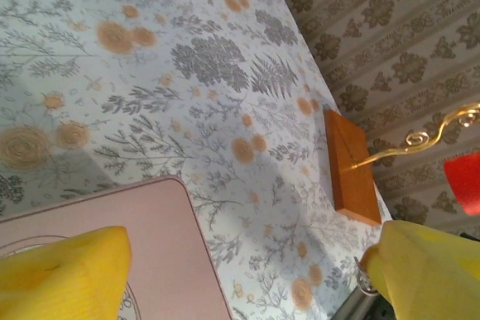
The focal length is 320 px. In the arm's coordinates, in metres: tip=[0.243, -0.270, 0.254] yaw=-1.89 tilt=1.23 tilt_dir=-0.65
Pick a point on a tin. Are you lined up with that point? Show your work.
Tin: pixel (163, 254)
Where the gripper would land, going straight down: (40, 315)
Gap right in the image ≈ 0.048 m
Gap up in the image ≈ 0.035 m
Image right, in the arm's axes = (cos(yaw), sin(yaw)) = (cos(-1.89), sin(-1.89)) = (-0.314, -0.949)
Image up, in the arm's axes = (-sin(yaw), cos(yaw)) = (0.949, -0.314)
Move = gap right × image right + gap up × image up = 0.048 × (-0.314, -0.949) + 0.035 × (0.949, -0.314) = (0.018, -0.057) m
Target = tip + move = (0.243, -0.270) + (0.018, -0.057) = (0.261, -0.327) m
Length of the move = √(0.018² + (-0.057)²) = 0.060 m
Lined up (within 0.02 m)? 0.060 ≥ 0.02, so no
